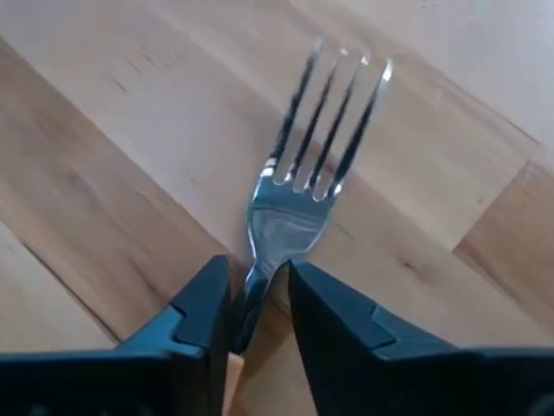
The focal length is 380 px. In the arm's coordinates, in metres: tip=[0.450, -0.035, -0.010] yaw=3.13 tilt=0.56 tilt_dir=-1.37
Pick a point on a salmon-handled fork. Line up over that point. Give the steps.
Salmon-handled fork: pixel (289, 212)
Going straight down, the gripper lands at: (269, 272)
Error right in the picture ≈ 0.006 m
Error up in the picture ≈ 0.017 m
Picture right, in the arm's axes = (cos(yaw), sin(yaw)) = (cos(3.13), sin(3.13)) = (-1.000, 0.012)
Picture up, in the arm's axes = (-sin(yaw), cos(yaw)) = (-0.012, -1.000)
Move = error right × picture right + error up × picture up = 0.006 × (-1.000, 0.012) + 0.017 × (-0.012, -1.000) = (-0.006, -0.017) m
Target = tip + move = (0.450, -0.035) + (-0.006, -0.017) = (0.444, -0.052) m
Distance to move = √((-0.006)² + (-0.017)²) = 0.018 m
Already lined up (within 0.02 m)? 0.018 < 0.02, so yes
